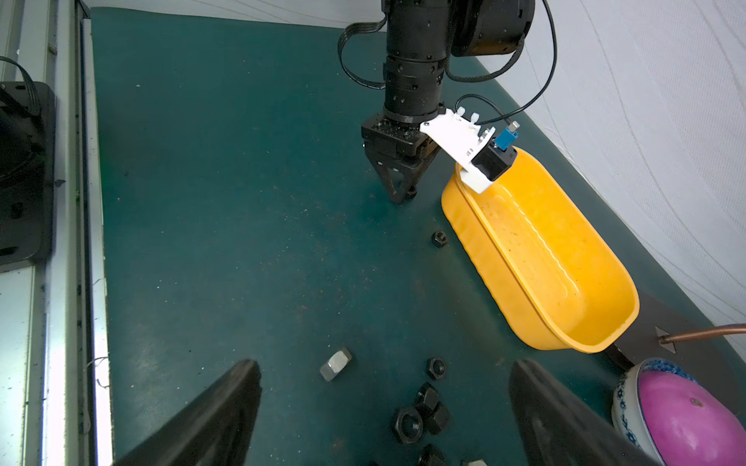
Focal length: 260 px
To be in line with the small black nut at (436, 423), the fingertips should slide 0.048 m to the right.
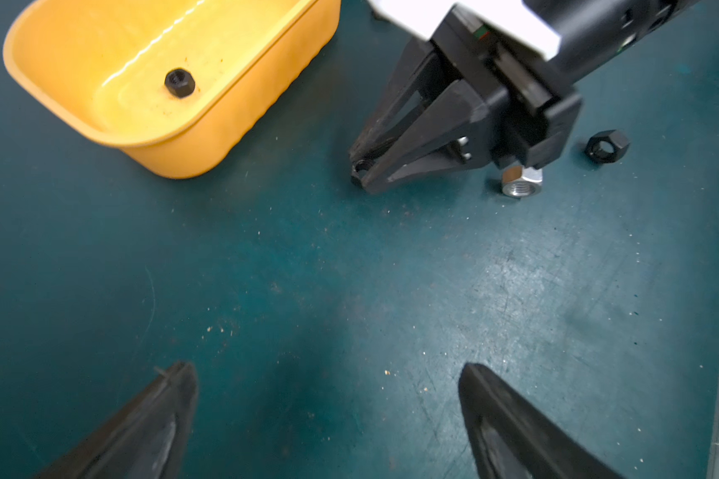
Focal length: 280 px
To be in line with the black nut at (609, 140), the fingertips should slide 0.204 m to the right.
